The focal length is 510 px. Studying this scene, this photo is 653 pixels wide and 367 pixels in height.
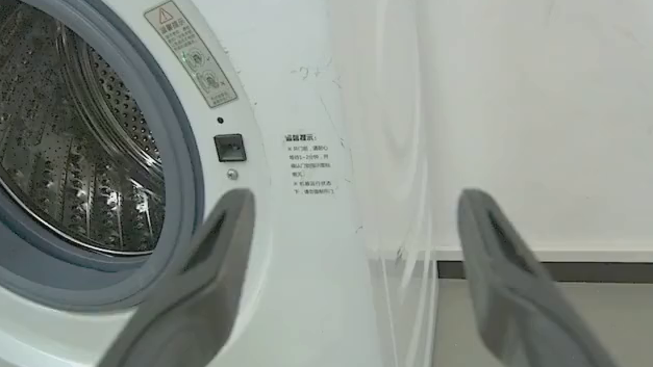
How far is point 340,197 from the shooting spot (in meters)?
0.36

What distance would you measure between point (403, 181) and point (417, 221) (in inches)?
4.67

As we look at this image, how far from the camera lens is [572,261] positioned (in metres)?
0.88

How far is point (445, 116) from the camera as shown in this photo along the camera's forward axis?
846mm

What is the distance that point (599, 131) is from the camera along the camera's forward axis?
79.0 centimetres

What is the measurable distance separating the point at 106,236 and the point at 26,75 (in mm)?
213

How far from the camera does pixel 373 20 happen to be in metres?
0.44

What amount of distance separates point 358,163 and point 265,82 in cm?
8.6

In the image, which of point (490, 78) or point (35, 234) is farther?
point (490, 78)

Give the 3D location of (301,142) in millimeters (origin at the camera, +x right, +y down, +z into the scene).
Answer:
(-18, -28, 354)

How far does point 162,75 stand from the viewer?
0.39 meters

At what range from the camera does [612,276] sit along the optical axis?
0.88 metres

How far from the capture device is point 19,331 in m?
0.57

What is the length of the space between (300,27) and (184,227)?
20.3cm

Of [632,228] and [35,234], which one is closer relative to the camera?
[35,234]

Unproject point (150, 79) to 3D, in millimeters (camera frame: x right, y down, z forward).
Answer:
(-131, -78, 385)

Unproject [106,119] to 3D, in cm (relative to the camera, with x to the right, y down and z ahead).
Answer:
(-30.9, -9.1, 72.7)

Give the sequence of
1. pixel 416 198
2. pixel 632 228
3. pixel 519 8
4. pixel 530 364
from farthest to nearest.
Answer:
pixel 632 228
pixel 519 8
pixel 416 198
pixel 530 364

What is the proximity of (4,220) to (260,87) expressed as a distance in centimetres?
41.6

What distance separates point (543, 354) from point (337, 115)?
27.2cm

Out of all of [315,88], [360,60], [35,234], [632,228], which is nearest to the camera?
[315,88]

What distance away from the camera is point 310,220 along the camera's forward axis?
37.9 cm

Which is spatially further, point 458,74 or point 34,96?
point 458,74
